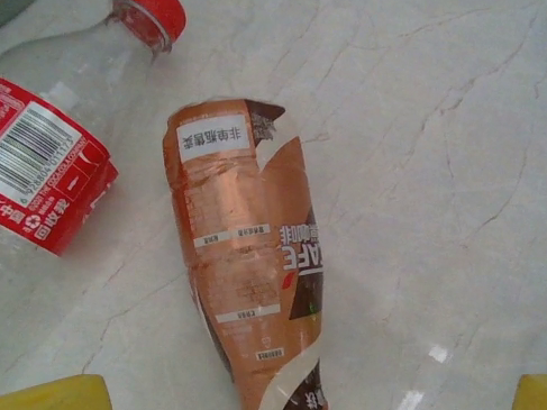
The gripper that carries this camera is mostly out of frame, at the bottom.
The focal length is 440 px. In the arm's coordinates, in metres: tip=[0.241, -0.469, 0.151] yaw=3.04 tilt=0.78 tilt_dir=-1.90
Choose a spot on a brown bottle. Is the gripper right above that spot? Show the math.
Brown bottle: at (253, 309)
Where the gripper would land: (261, 385)
Error right in the picture ~ -0.005 m
Error up in the picture ~ 0.029 m
Picture right, in the arm's axes = (cos(yaw), sin(yaw)) = (cos(3.04), sin(3.04)) = (-0.995, 0.101)
Picture up, in the arm's axes = (-sin(yaw), cos(yaw)) = (-0.101, -0.995)
Move = error right * picture right + error up * picture up = -0.005 * (-0.995, 0.101) + 0.029 * (-0.101, -0.995) = (0.002, -0.029) m
Target = tip + move = (0.241, -0.469) + (0.002, -0.029) = (0.243, -0.498) m
Length of the move = sqrt(0.002**2 + (-0.029)**2) = 0.029 m
Lined up (within 0.02 m)? 0.029 >= 0.02, so no
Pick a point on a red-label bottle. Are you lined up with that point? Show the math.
Red-label bottle: at (23, 174)
Where the gripper would land: (261, 385)
Error right in the picture ~ -0.089 m
Error up in the picture ~ 0.072 m
Picture right, in the arm's axes = (cos(yaw), sin(yaw)) = (cos(3.04), sin(3.04)) = (-0.995, 0.101)
Picture up, in the arm's axes = (-sin(yaw), cos(yaw)) = (-0.101, -0.995)
Move = error right * picture right + error up * picture up = -0.089 * (-0.995, 0.101) + 0.072 * (-0.101, -0.995) = (0.081, -0.081) m
Target = tip + move = (0.241, -0.469) + (0.081, -0.081) = (0.322, -0.550) m
Length of the move = sqrt(0.081**2 + (-0.081)**2) = 0.115 m
Lined up (within 0.02 m)? 0.115 >= 0.02, so no
